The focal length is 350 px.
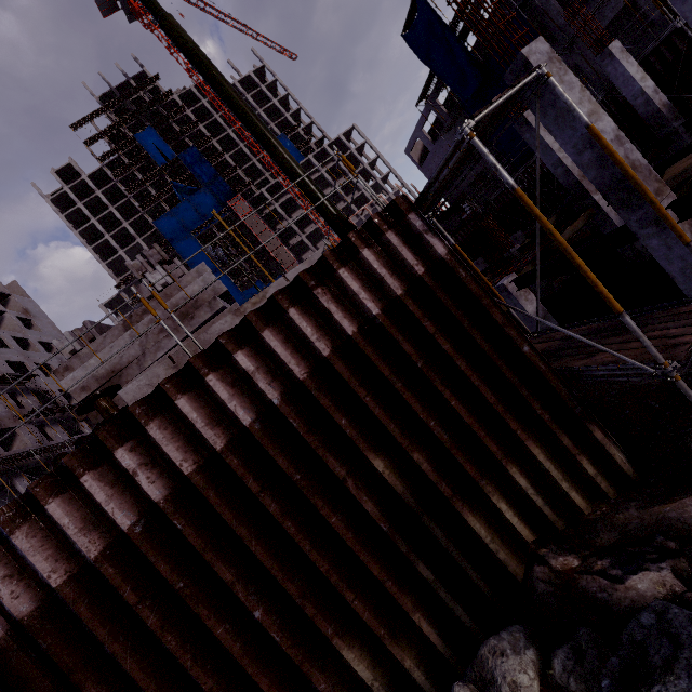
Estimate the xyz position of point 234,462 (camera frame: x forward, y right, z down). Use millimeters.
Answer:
(4816, -1558, 1618)

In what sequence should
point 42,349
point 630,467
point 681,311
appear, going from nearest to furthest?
point 681,311
point 630,467
point 42,349

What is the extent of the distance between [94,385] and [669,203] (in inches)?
488

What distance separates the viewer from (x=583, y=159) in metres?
7.12

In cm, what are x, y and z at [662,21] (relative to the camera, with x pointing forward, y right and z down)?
(1933, 1767, -1815)

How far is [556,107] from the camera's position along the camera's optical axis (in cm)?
687

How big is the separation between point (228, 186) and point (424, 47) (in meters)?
49.8

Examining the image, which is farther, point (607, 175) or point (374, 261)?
point (607, 175)

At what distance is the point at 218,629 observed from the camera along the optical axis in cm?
456

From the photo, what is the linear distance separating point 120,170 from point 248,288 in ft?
107

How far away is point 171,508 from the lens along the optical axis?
4.64 metres

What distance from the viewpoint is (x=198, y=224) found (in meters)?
66.8

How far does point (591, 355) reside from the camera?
5883mm

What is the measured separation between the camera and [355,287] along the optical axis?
17.5 ft

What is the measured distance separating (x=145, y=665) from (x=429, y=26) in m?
38.8

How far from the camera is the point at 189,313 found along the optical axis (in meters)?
7.99

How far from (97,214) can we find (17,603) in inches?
3372

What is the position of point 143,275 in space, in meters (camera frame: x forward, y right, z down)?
(8.03, -4.71, -1.64)

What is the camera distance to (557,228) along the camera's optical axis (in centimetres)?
1463

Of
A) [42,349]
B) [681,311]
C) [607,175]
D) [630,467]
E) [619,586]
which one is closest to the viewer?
[619,586]

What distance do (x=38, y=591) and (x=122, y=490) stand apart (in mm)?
1526

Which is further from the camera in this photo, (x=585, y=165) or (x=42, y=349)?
(x=42, y=349)
